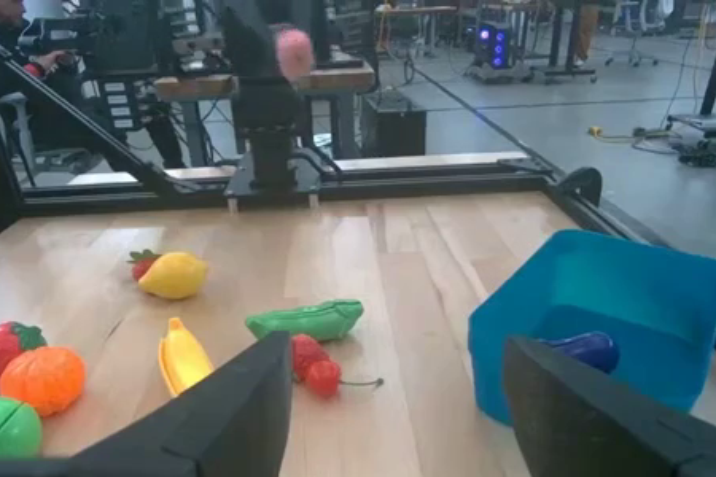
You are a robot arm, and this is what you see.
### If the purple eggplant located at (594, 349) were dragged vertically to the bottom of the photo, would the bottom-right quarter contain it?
yes

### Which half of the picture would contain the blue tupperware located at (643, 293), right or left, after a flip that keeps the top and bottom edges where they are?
left

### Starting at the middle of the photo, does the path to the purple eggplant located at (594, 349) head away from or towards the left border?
away from

